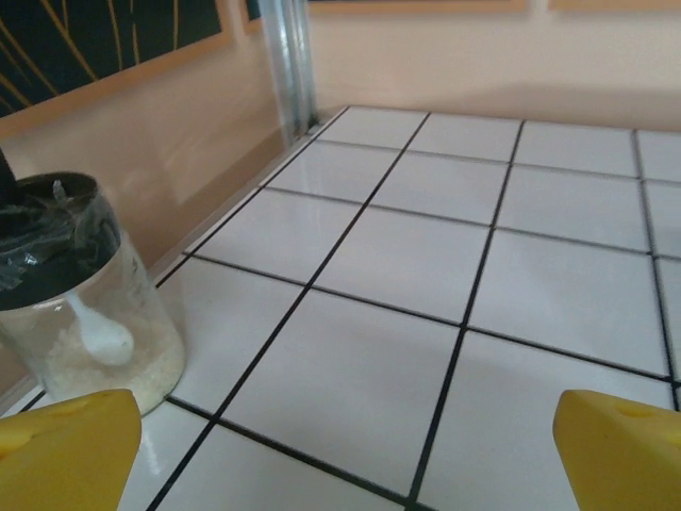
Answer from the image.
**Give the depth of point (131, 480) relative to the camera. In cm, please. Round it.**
Maybe 19 cm.

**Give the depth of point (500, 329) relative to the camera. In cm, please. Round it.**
Maybe 23 cm.

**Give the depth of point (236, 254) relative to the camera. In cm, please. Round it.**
Maybe 31 cm.

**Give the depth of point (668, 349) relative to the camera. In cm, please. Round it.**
Maybe 21 cm.

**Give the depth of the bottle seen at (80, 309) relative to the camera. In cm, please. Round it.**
Maybe 17 cm.

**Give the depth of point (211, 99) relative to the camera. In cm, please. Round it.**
Maybe 41 cm.

